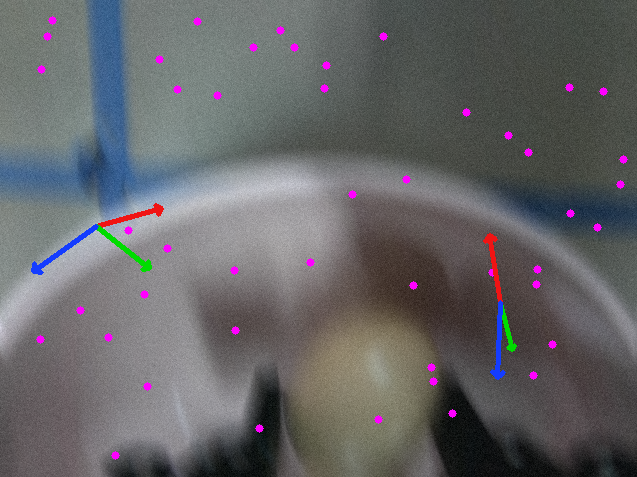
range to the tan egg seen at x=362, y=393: 129mm
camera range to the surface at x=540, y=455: 108mm
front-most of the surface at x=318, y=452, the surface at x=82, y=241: The surface at x=318, y=452
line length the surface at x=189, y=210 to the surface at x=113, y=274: 34mm
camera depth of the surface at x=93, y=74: 141mm
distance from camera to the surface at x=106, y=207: 151mm
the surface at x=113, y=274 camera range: 154mm
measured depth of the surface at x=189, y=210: 149mm
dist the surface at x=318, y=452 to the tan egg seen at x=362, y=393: 22mm
